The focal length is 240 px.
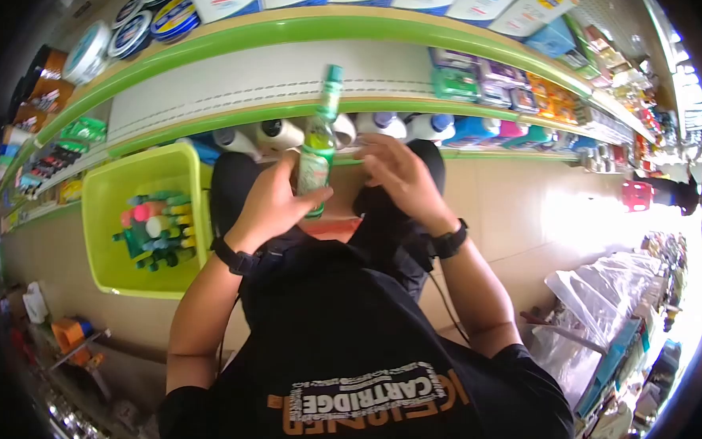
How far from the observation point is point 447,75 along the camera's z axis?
45.7 centimetres

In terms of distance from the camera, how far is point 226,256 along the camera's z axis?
300mm

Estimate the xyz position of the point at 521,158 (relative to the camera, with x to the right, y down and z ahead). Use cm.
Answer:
(100.3, -34.6, 114.1)

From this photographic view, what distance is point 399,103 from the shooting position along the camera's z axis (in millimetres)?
562

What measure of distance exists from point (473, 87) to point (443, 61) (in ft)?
0.323

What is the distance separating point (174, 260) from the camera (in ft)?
1.872

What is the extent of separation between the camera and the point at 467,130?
76.1 cm

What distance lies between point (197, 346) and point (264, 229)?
19.9 cm

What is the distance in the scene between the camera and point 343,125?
64.1 centimetres

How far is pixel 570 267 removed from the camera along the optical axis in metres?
1.642

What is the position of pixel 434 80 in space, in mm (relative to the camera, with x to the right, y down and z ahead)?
(199, -329, 486)

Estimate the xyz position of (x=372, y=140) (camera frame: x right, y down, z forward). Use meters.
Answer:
(0.034, -0.125, 0.370)

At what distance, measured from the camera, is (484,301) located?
1.062 feet

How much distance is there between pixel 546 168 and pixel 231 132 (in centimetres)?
183.1

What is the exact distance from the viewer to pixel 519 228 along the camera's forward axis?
1.220 metres
